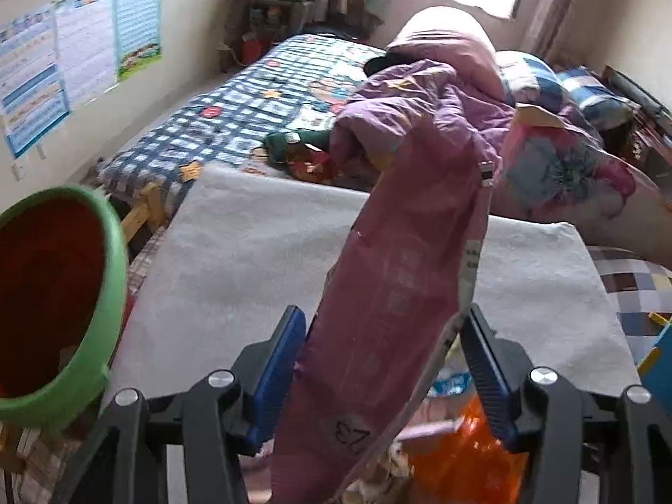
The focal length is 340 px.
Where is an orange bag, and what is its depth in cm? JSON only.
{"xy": [467, 484], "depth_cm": 17.4}
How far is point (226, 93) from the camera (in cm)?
120.3
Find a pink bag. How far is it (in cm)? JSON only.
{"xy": [396, 299], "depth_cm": 11.3}
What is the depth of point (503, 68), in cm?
177.3
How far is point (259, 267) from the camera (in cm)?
30.4
